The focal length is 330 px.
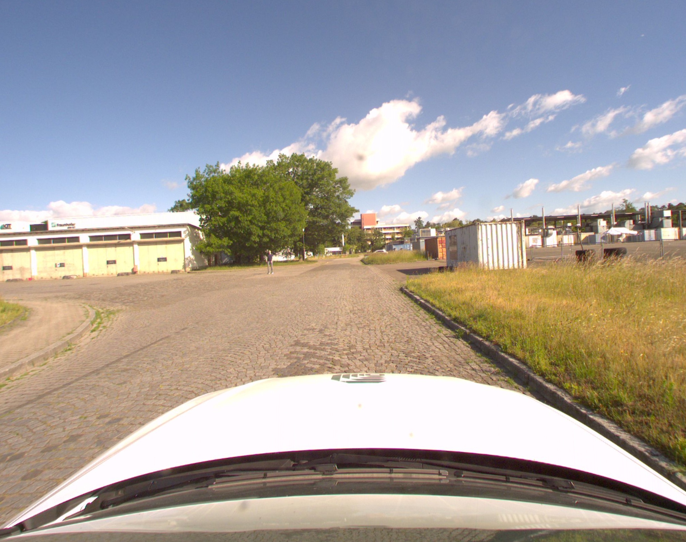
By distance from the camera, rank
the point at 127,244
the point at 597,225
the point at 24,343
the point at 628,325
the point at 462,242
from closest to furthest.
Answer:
the point at 628,325 → the point at 24,343 → the point at 462,242 → the point at 127,244 → the point at 597,225

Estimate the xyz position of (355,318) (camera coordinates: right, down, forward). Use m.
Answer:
(0.29, 1.06, 7.64)

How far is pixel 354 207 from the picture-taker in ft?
179

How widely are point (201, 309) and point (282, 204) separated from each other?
2971cm

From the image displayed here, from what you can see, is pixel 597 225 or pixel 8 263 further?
pixel 597 225

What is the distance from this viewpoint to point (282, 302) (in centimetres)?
1065

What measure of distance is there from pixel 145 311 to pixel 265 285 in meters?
6.38

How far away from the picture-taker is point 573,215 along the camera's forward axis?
71.4 m

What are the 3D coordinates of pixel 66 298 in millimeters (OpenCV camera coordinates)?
(-13274, 1258, 16268)

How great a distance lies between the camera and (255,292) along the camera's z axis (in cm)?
1395

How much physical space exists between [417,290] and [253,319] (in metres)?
5.36

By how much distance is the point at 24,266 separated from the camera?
3964cm

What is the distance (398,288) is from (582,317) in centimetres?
823

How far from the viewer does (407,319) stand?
7.41 m

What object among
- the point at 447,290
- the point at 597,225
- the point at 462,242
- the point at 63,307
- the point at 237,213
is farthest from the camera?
the point at 597,225

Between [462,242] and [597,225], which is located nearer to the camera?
[462,242]

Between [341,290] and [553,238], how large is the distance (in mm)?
76113

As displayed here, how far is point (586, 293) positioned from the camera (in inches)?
262

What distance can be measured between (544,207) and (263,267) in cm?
6377

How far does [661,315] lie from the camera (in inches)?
187

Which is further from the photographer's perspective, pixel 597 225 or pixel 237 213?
pixel 597 225

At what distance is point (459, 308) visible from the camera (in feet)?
23.5

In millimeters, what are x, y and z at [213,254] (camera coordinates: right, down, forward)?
(-17911, -2265, 46075)
